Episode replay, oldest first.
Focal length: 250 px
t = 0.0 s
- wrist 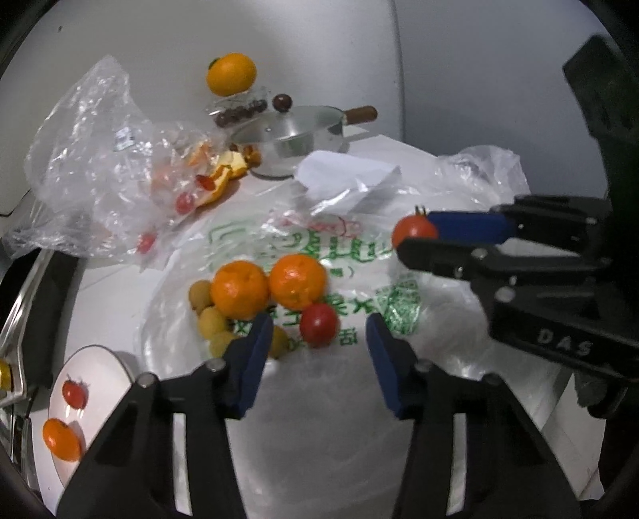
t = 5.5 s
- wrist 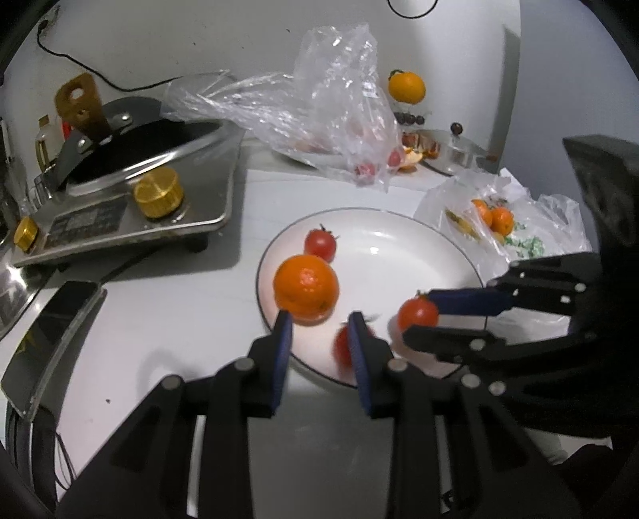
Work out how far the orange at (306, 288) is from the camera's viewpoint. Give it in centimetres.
14.5
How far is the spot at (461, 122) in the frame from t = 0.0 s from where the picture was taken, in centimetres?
37.1
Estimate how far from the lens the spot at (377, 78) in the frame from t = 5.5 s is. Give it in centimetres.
33.0
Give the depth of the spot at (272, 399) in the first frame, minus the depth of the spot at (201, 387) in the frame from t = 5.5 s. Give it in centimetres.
6.7
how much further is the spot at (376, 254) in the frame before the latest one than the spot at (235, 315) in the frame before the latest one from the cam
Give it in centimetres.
4.1
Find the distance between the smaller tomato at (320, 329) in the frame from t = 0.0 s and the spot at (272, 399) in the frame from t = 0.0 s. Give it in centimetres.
5.7
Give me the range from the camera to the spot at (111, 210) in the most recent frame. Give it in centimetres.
16.1
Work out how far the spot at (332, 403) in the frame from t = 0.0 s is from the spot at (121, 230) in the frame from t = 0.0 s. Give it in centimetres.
30.0
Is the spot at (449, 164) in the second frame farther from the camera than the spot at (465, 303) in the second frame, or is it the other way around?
spot at (449, 164) in the second frame
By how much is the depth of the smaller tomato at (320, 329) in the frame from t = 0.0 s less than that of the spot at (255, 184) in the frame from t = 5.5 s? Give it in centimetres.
20.3
